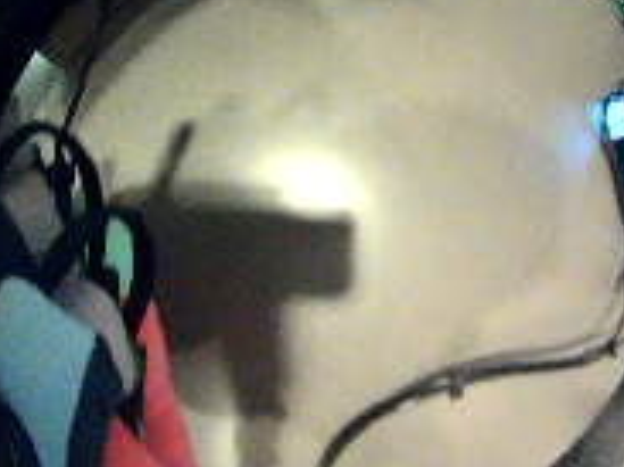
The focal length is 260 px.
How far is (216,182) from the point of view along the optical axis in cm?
9.7

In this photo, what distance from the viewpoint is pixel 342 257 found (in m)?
0.101

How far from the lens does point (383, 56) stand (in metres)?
0.104

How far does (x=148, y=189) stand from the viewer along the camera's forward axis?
95 mm
